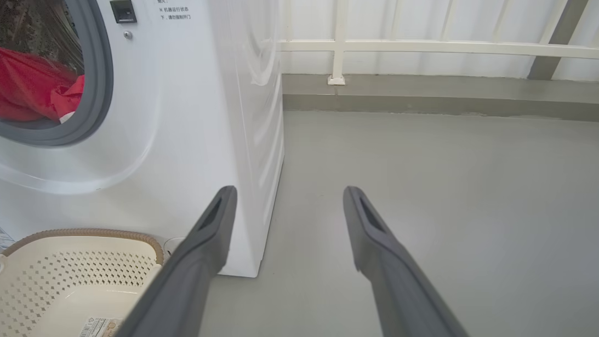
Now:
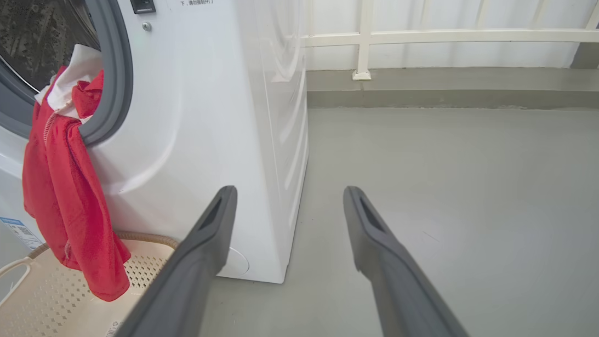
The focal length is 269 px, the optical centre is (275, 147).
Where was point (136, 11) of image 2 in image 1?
[118, 21]
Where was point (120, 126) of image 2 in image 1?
[99, 126]
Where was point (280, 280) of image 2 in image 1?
[254, 274]
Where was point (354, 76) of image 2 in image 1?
[329, 81]
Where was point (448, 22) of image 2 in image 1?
[417, 32]
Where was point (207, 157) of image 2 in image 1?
[184, 158]
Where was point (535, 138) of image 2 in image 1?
[491, 143]
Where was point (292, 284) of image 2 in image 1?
[267, 280]
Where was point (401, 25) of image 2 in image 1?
[374, 34]
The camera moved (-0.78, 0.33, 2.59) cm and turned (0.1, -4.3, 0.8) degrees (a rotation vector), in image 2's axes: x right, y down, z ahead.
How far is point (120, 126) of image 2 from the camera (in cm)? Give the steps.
Same point in image 1: (99, 126)
Lens distortion: small
With the camera's turn undone = (99, 126) rotated by (-0.1, 4.3, -0.8) degrees = (126, 130)
Shift in x = 126 − 120 = 6 px, too small to triangulate
Depth by eye ≈ 32.4 cm
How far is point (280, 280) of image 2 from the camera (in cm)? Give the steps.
Same point in image 1: (254, 274)
Lens distortion: small
With the camera's turn undone = (254, 274) rotated by (-0.1, 4.3, -0.8) degrees = (276, 274)
Shift in y = 274 − 280 = -6 px, too small to triangulate
Depth by eye ≈ 42.0 cm
